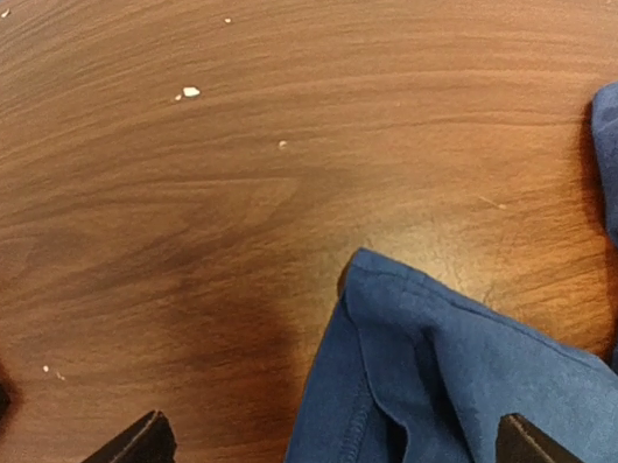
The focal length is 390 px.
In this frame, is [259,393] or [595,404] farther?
[259,393]

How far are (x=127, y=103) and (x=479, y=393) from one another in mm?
193

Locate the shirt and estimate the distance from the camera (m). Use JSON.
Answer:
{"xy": [461, 401], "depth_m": 0.108}

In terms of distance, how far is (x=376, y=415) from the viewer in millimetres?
126

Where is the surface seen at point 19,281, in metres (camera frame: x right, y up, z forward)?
(-0.139, -0.023, 0.153)

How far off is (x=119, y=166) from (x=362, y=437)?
151mm

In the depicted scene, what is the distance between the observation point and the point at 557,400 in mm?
100

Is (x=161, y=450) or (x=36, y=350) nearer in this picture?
(x=161, y=450)

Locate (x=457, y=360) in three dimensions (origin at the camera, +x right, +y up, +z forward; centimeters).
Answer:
(4.6, -4.0, 11.1)

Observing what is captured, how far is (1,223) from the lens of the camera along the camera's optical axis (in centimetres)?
16.2

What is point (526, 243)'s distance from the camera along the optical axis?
0.467ft

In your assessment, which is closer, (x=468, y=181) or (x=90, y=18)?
(x=468, y=181)

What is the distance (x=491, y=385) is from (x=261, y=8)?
200 mm

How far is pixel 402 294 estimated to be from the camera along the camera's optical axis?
0.12m

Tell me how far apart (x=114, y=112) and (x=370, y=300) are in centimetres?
14.9

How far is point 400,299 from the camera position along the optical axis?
124 millimetres

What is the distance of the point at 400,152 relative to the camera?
0.512 ft

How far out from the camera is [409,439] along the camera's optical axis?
11.4cm
